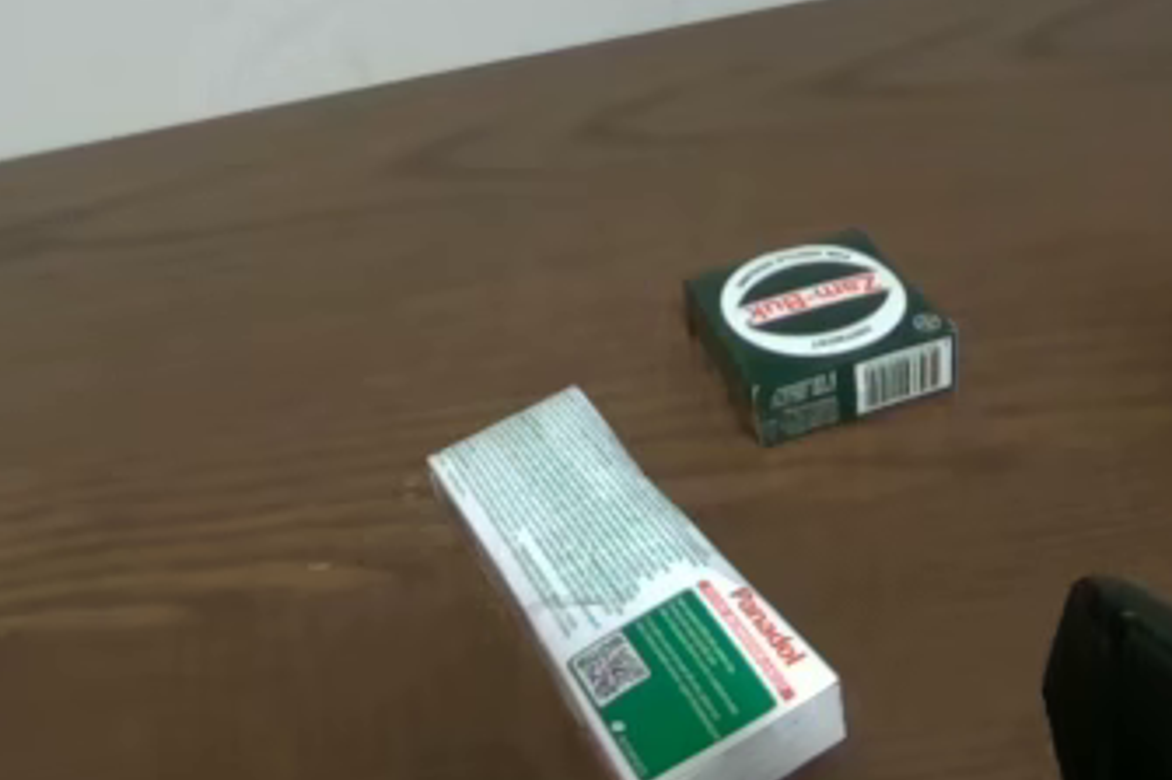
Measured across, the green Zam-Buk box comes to 2.5 inches.
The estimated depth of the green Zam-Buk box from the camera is 13.2 inches.
